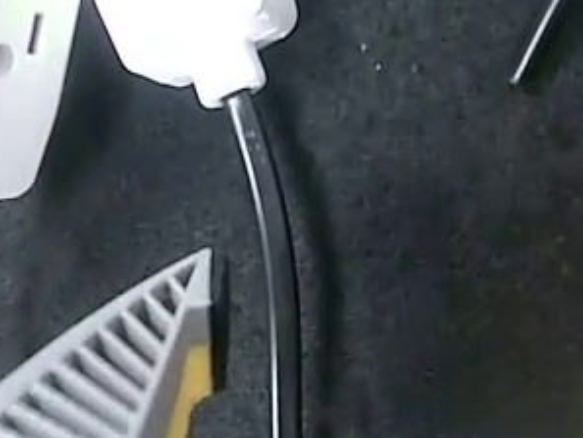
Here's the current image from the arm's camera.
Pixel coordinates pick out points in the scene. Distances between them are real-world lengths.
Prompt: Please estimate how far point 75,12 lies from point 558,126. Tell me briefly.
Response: About 8.4 centimetres apart.

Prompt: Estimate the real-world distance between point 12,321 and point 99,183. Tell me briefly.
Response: Somewhere around 3.1 centimetres.

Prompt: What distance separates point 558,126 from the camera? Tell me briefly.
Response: Somewhere near 13.8 centimetres.

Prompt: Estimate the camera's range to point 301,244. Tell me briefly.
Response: I'd estimate 15.1 centimetres.

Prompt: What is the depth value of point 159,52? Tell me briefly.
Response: The depth is 14.4 centimetres.

